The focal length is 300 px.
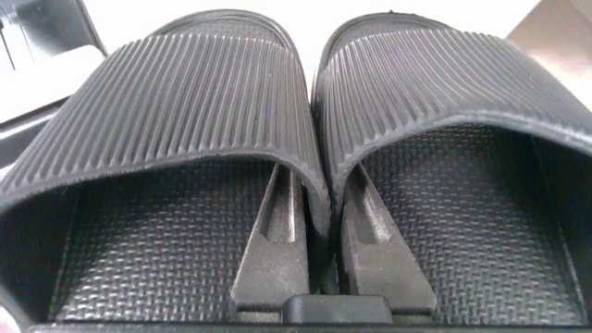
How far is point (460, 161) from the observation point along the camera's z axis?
13.0 cm

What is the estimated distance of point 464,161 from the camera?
5.11 inches

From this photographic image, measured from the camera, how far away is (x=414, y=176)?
0.388 ft
